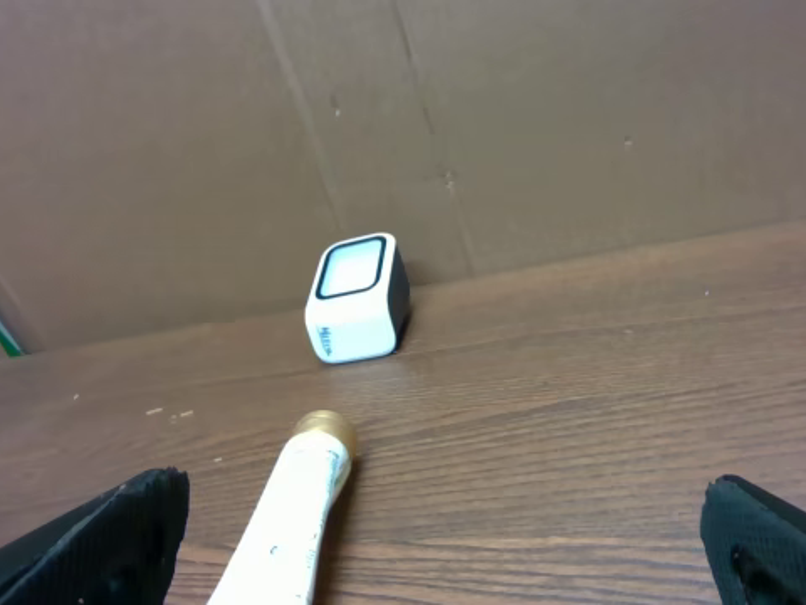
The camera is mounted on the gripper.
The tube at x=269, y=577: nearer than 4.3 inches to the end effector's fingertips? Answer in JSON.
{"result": false}
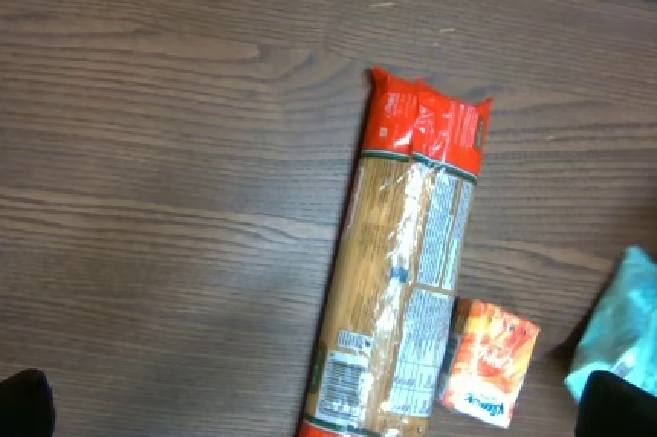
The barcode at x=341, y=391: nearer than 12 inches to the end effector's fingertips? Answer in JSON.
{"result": true}
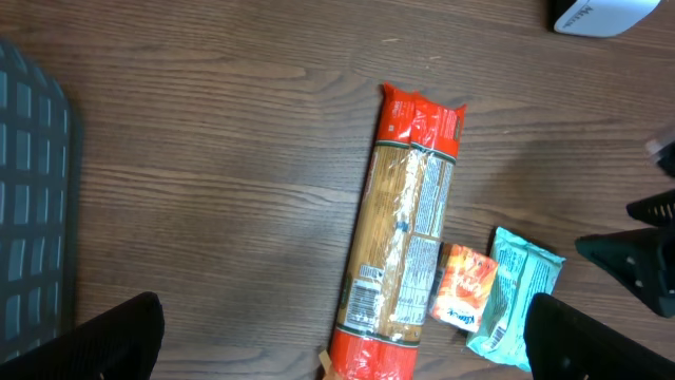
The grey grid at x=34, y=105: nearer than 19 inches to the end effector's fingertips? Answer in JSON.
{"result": true}
